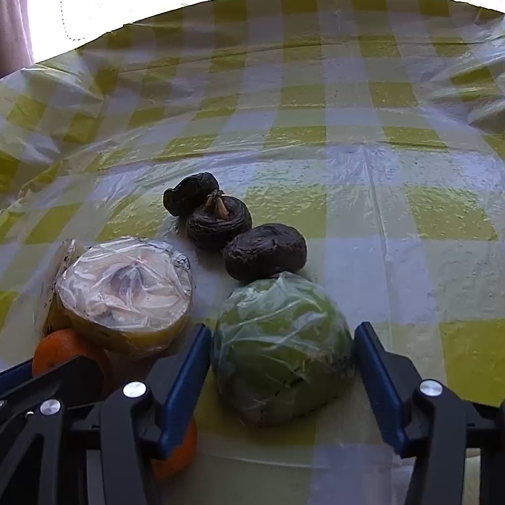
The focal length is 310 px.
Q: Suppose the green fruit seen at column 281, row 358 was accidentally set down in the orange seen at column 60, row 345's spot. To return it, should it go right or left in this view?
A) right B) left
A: A) right
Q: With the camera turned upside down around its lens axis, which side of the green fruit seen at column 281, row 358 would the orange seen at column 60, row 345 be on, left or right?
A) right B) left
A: A) right
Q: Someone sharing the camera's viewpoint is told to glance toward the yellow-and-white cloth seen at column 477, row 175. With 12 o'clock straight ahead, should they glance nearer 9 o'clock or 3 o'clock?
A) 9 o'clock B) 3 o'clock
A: B) 3 o'clock
